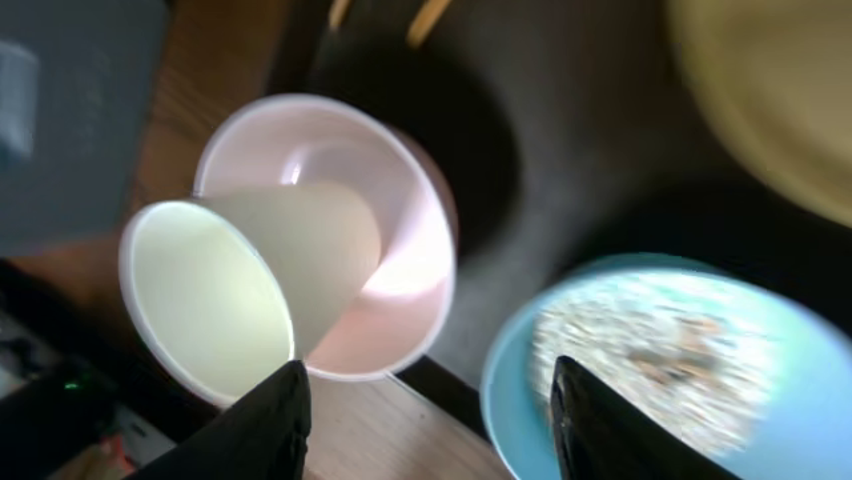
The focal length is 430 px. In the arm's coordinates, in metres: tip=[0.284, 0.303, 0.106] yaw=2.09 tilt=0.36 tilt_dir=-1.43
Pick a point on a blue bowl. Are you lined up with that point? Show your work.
Blue bowl: at (503, 387)
Where the gripper would land: (504, 247)
Gap right in the picture ~ 0.008 m
Gap up in the picture ~ -0.052 m
Picture right, in the arm's axes = (cos(yaw), sin(yaw)) = (cos(2.09), sin(2.09)) = (-0.496, 0.868)
Picture up, in the arm's axes = (-sin(yaw), cos(yaw)) = (-0.868, -0.496)
Move = gap right * picture right + gap up * picture up = 0.008 * (-0.496, 0.868) + (-0.052) * (-0.868, -0.496) = (0.041, 0.033) m
Target = tip + move = (0.284, 0.303) + (0.041, 0.033) = (0.325, 0.336) m
Distance to move = sqrt(0.041**2 + 0.033**2) = 0.053 m
Lined up (within 0.02 m)? 0.053 >= 0.02, so no
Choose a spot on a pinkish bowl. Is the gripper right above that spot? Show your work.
Pinkish bowl: at (398, 228)
Where the gripper would land: (504, 247)
Gap right in the picture ~ -0.049 m
Gap up in the picture ~ 0.005 m
Picture right, in the arm's axes = (cos(yaw), sin(yaw)) = (cos(2.09), sin(2.09)) = (-0.496, 0.868)
Picture up, in the arm's axes = (-sin(yaw), cos(yaw)) = (-0.868, -0.496)
Move = gap right * picture right + gap up * picture up = -0.049 * (-0.496, 0.868) + 0.005 * (-0.868, -0.496) = (0.020, -0.045) m
Target = tip + move = (0.284, 0.303) + (0.020, -0.045) = (0.304, 0.258) m
Distance to move = sqrt(0.020**2 + (-0.045)**2) = 0.049 m
Lined up (within 0.02 m)? 0.049 >= 0.02, so no
